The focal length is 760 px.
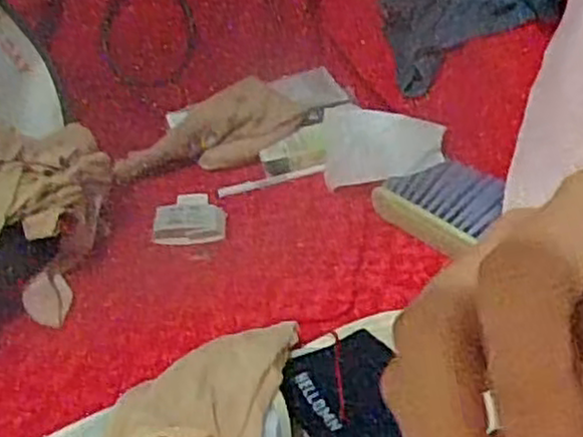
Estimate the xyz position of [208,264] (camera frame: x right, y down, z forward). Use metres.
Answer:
(-0.078, 0.043, 0.708)

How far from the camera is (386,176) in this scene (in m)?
0.753

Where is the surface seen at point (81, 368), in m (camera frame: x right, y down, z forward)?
(-0.173, 0.123, 0.619)

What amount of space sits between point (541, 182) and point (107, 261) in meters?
0.399

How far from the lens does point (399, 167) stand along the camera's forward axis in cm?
75.4

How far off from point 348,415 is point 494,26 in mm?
429

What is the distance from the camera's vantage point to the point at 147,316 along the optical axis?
0.660m

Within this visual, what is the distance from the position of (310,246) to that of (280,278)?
0.058 meters

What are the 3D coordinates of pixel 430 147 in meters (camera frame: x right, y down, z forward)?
(0.137, -0.069, 0.743)

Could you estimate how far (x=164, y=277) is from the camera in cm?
69.6

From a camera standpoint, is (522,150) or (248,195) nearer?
(522,150)

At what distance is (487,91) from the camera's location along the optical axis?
778 millimetres

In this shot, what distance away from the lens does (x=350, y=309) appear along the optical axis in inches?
25.65

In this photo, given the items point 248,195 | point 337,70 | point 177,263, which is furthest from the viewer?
point 337,70

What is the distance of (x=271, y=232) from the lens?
75.1 centimetres

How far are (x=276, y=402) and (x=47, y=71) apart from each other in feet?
1.668

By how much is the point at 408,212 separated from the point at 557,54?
0.188 meters

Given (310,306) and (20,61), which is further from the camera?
(20,61)

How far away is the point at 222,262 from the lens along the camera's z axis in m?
0.712

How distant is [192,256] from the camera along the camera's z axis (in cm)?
71.8

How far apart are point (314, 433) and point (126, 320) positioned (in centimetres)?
22.8

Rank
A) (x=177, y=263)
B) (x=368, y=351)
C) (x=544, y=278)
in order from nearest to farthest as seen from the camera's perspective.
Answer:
(x=544, y=278)
(x=368, y=351)
(x=177, y=263)

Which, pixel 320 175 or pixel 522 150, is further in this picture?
pixel 320 175
